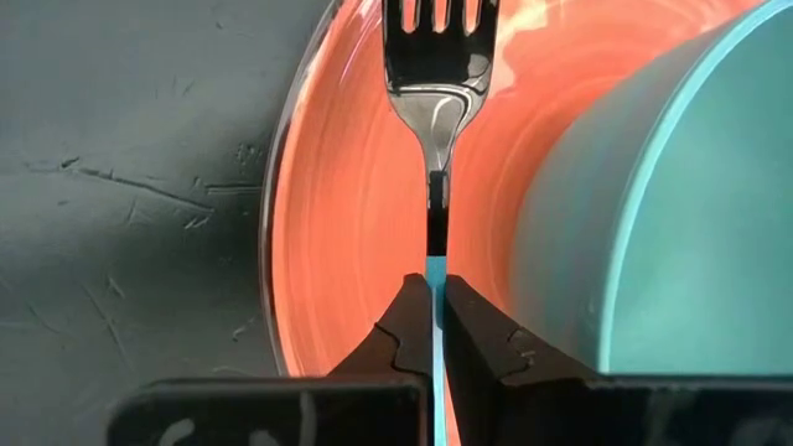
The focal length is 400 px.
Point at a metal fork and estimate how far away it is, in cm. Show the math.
Position in the image: (439, 62)
Edges: (441, 31), (441, 255)
Apparent size = 255 - 31 = 224 px
Real size: about 5.0 cm
Depth = focal length * real size / apparent size = 400 * 5.0 / 224 = 8.9 cm
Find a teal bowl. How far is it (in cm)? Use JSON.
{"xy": [651, 274], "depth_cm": 15.6}
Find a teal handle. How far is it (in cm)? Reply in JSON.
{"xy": [436, 260], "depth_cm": 9.9}
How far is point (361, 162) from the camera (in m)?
0.124
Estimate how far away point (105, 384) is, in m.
0.122
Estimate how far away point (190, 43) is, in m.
0.119
